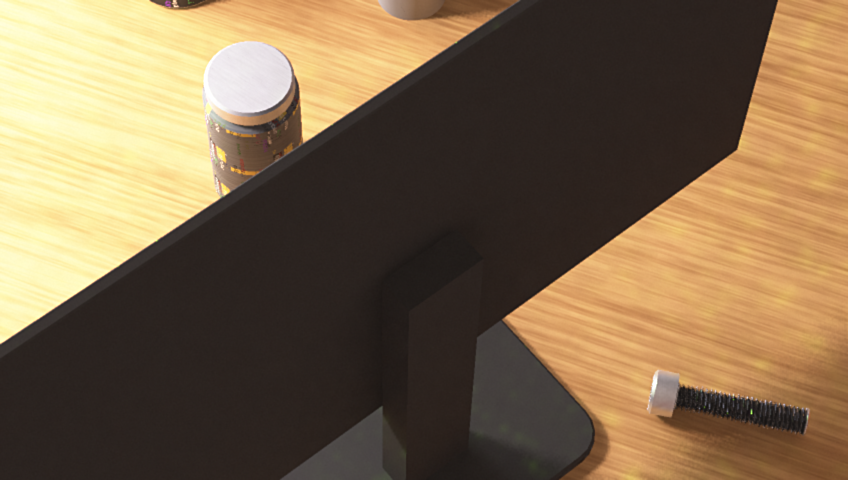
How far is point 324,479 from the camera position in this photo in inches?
56.88

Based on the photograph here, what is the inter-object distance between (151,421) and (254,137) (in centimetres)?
35.2

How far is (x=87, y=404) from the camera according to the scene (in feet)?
3.55

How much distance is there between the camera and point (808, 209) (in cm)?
156.6

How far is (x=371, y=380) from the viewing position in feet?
4.33

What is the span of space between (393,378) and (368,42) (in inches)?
15.92

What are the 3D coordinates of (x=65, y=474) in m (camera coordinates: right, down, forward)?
(-0.190, 0.124, 1.124)

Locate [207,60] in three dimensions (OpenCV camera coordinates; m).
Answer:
(-0.165, -0.137, 1.623)

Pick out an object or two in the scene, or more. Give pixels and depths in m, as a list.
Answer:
- jar (249, 111): 1.438 m

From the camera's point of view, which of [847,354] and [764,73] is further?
[764,73]

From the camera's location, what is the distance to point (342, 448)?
145.6 cm

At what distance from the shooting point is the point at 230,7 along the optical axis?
5.404 feet

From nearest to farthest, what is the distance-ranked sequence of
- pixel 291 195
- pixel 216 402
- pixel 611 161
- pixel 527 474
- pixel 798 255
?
pixel 291 195 → pixel 216 402 → pixel 611 161 → pixel 527 474 → pixel 798 255

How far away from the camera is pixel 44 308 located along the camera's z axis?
151.7cm

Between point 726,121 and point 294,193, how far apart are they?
0.44 meters

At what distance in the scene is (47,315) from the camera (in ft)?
3.28

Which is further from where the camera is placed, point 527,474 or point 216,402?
point 527,474

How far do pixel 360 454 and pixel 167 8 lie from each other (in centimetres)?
40.9
